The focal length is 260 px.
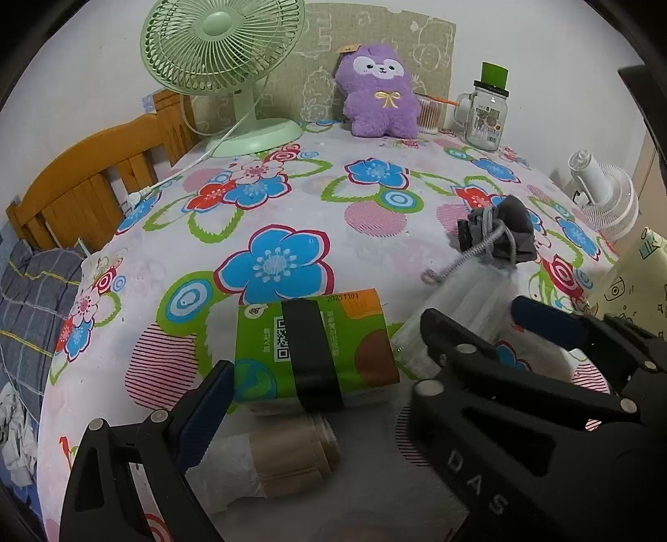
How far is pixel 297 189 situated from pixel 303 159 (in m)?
0.090

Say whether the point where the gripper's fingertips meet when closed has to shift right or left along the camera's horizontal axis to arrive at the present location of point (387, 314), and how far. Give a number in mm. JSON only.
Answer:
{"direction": "right", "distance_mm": 31}

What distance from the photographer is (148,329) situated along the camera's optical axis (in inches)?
5.55

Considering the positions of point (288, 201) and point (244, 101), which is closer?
point (288, 201)

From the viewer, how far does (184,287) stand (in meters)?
0.165

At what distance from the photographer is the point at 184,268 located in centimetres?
17.7

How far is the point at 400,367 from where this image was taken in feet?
0.427

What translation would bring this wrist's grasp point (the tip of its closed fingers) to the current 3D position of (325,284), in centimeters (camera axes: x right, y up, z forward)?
(-0.7, 3.9, 3.6)

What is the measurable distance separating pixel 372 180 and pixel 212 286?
0.199 m

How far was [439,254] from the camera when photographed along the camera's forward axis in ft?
0.612

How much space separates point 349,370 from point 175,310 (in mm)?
128

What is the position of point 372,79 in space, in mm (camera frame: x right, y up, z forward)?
(60, 355, 317)

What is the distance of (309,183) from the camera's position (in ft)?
0.847

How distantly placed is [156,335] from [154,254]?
93mm

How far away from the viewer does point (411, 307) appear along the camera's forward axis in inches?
6.13

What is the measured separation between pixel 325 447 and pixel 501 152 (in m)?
0.599

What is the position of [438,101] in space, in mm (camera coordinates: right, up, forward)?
(190, 354, 354)

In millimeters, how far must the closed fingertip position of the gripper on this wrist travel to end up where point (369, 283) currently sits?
59

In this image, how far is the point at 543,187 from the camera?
0.309 metres

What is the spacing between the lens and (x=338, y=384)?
0.333 feet

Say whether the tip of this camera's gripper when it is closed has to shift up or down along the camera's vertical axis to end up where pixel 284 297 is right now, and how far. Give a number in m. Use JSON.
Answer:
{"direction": "up", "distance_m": 0.031}

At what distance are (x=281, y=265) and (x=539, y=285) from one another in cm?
21.1

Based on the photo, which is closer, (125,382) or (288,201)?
(125,382)

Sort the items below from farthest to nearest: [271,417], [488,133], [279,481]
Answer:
[488,133] > [271,417] > [279,481]

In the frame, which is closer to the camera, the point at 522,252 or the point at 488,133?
the point at 522,252

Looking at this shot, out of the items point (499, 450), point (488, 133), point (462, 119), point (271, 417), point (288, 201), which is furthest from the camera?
point (462, 119)

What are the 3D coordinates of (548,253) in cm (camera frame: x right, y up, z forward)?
(21.6, 3.9, 19.4)
